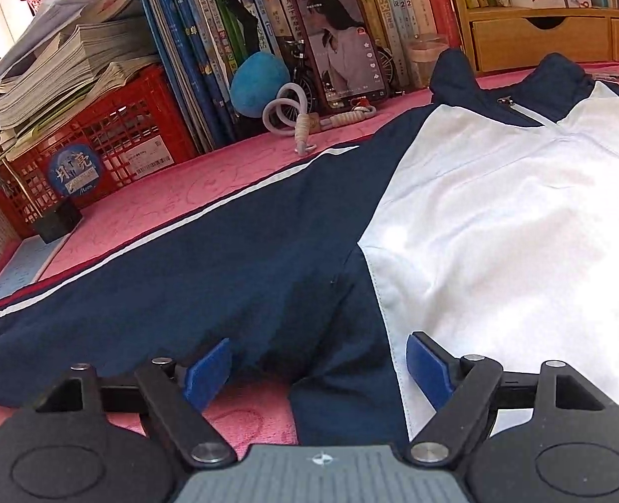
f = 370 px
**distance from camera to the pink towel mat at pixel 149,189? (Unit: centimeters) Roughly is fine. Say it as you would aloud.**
Forty-three centimetres.

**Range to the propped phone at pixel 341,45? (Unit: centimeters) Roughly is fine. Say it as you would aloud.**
Thirty-eight centimetres.

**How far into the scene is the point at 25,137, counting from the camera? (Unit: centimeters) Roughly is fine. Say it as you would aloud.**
Thirty-two centimetres.

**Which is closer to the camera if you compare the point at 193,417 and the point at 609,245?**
The point at 193,417.

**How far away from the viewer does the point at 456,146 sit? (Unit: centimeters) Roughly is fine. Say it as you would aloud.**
Twenty-six centimetres.

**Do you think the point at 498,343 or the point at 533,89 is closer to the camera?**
The point at 498,343.

